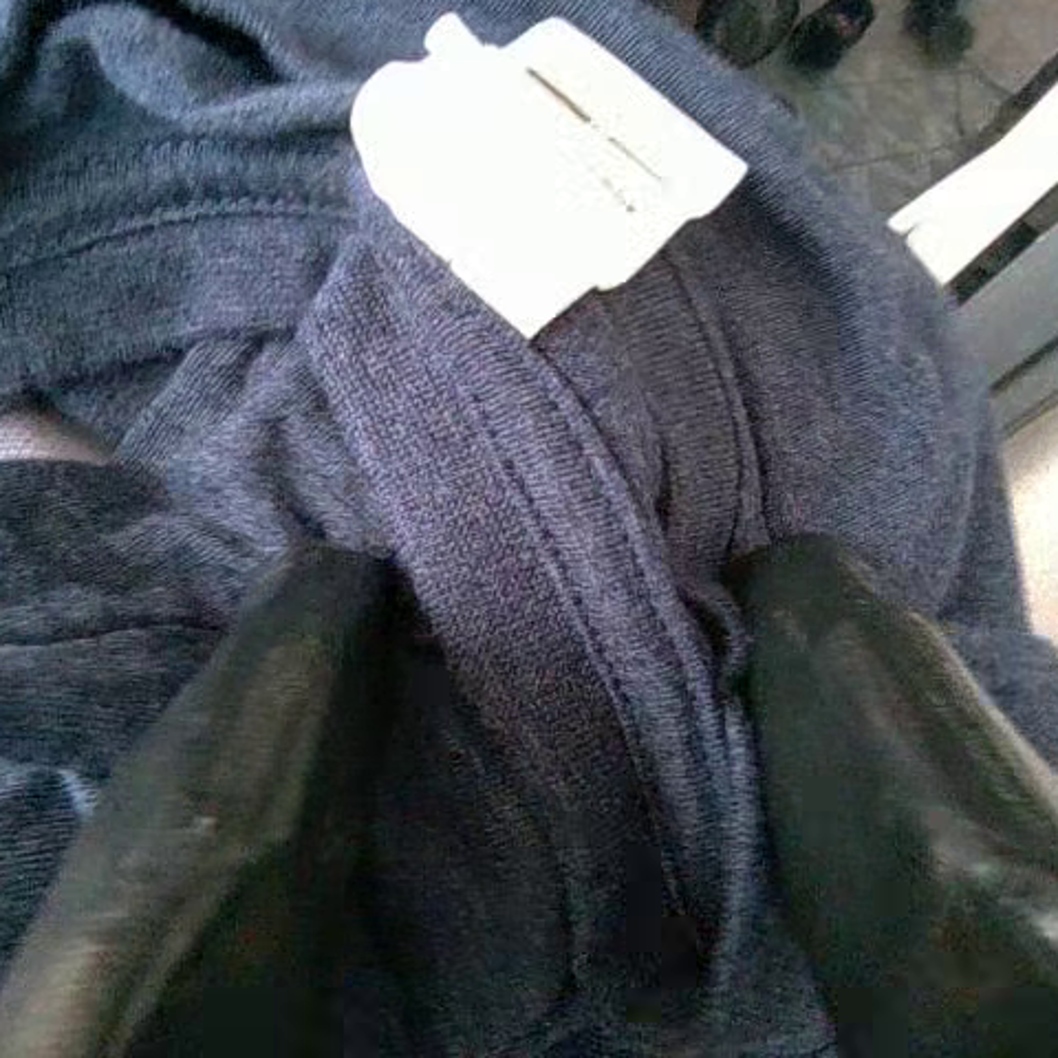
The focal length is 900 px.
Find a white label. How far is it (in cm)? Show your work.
Pixel: (541, 168)
Endpoints: (425, 55), (647, 263)
Apparent size = sqrt((647 - 425)^2 + (263 - 55)^2) = 304 px
True size: about 3.1 cm
Depth = focal length * true size / apparent size = 900 * 3.1 / 304 = 9.2 cm
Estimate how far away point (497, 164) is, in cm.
9.0
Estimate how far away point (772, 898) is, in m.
0.080
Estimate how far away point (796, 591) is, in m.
0.080
